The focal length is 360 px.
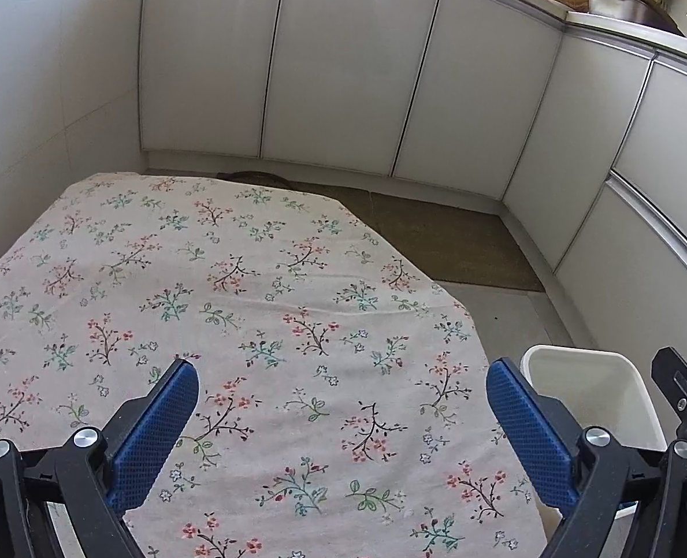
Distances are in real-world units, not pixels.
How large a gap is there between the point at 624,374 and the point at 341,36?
0.944m

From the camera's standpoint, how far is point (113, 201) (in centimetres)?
41.5

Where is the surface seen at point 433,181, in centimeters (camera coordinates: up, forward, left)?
(30.8, 107.3, -28.5)

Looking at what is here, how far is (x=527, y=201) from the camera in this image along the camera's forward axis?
0.969m

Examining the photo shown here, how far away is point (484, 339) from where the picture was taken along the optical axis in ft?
2.418

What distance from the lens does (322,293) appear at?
0.376 meters

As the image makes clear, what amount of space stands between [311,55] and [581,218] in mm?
805

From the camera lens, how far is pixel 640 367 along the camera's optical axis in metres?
0.505

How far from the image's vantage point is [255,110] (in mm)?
894

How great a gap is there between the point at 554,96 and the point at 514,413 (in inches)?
42.50

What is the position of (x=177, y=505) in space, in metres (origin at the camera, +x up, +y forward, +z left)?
(-0.159, 0.192, 0.115)

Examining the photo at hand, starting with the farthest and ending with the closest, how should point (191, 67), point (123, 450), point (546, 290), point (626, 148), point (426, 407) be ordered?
point (546, 290) > point (191, 67) > point (626, 148) > point (426, 407) > point (123, 450)

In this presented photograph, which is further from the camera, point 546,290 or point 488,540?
point 546,290

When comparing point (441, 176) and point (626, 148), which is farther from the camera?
point (441, 176)

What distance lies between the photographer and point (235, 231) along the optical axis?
41.5 cm

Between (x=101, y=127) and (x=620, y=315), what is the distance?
1.281 metres

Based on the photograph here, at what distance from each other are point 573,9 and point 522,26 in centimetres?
23.4

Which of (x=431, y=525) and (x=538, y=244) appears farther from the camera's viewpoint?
(x=538, y=244)

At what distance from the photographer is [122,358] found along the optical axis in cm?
26.8

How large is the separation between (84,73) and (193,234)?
585mm

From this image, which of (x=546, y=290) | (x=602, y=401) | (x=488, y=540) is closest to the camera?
(x=488, y=540)

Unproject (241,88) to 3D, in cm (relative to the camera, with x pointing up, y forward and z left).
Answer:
(51.9, 84.6, 28.1)

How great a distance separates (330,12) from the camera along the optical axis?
71.7cm
